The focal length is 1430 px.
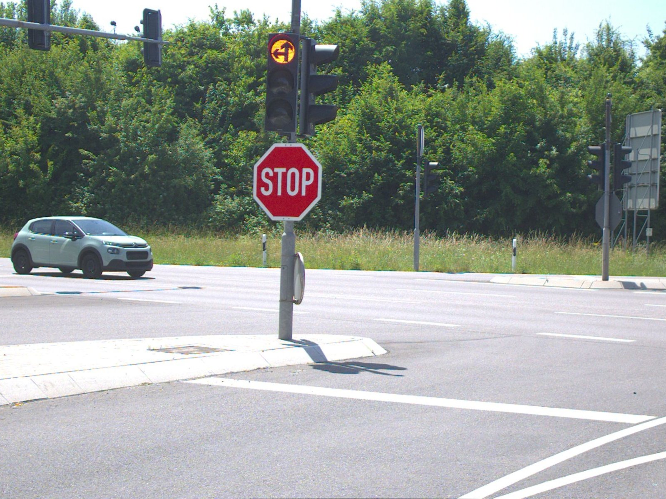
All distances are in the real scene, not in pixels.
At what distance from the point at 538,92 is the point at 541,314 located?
1422 inches

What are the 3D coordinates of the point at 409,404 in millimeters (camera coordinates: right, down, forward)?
(659, 1336, 12343)

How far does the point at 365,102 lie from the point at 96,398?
5397 centimetres

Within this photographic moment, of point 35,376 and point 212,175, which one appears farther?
point 212,175

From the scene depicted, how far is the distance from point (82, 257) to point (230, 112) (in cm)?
3154

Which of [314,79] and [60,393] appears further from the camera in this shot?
[314,79]

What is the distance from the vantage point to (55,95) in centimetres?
6447

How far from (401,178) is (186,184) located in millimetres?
9590

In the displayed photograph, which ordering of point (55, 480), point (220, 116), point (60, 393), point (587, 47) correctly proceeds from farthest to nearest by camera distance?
point (587, 47) → point (220, 116) → point (60, 393) → point (55, 480)

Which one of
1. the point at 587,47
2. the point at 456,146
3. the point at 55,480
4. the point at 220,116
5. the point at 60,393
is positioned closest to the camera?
the point at 55,480

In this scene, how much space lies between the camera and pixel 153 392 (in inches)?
503

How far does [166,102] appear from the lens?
2605 inches

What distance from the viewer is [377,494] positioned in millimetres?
8141

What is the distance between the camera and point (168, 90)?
2479 inches

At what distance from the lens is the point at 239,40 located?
68828 mm

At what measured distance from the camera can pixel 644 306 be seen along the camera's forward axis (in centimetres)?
2743

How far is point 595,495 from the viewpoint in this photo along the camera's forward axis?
8233 millimetres

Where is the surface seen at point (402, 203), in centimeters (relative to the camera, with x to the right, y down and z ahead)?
(291, -189, 5957)

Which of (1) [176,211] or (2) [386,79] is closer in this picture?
(1) [176,211]

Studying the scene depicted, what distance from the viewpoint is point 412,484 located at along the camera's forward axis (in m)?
8.45

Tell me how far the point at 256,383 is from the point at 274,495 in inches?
219

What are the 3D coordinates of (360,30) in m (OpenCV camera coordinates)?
(1.32, -10.45, 68.41)

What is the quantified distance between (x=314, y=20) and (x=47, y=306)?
1863 inches
